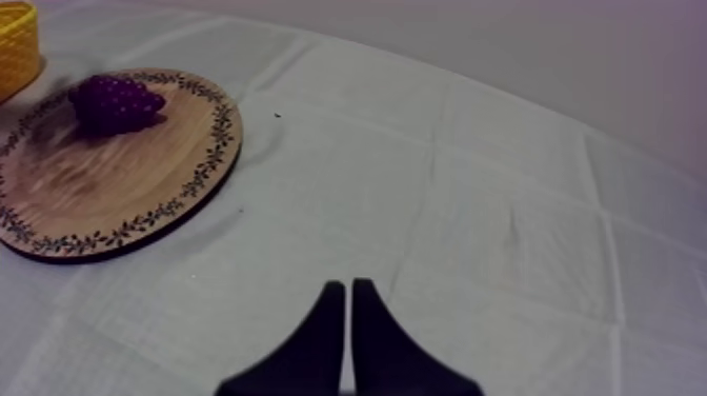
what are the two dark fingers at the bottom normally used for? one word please gripping
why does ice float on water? ice floats because it's less dense than liquid water.
I need the actual distance from the grapes at pixel 114,103 to the board at pixel 126,184, not the on-screen one. Report lengths in cm. Approx. 8.6 cm
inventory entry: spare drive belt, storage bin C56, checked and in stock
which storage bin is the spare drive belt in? the spare drive belt is in bin C56.
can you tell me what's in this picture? a round wooden board with a leafy border and a bumpy purple object on it sits on a white cloth, with part of a yellow container at the left edge and dark gripper fingers at the bottom.
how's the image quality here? a bit dim and blurry
